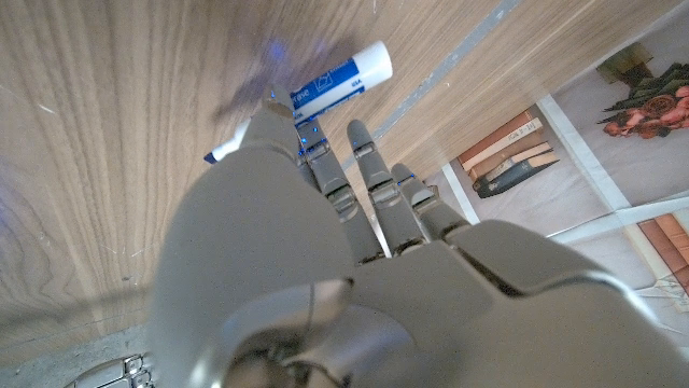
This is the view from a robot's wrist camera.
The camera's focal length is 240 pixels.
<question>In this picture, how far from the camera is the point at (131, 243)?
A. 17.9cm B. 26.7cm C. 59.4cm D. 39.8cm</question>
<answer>B</answer>
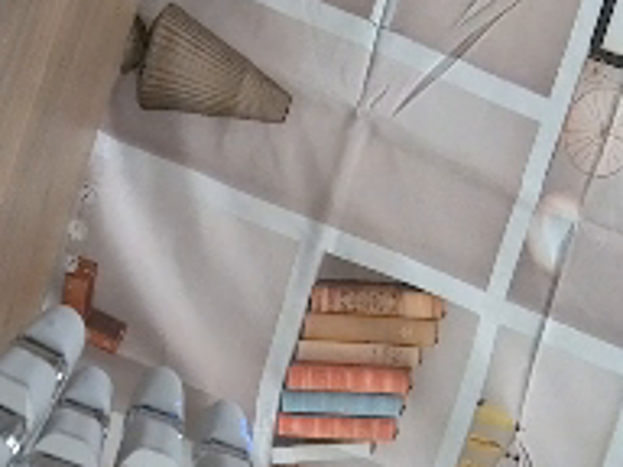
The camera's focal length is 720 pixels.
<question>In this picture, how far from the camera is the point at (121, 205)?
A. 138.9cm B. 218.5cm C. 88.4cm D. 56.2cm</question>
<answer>D</answer>
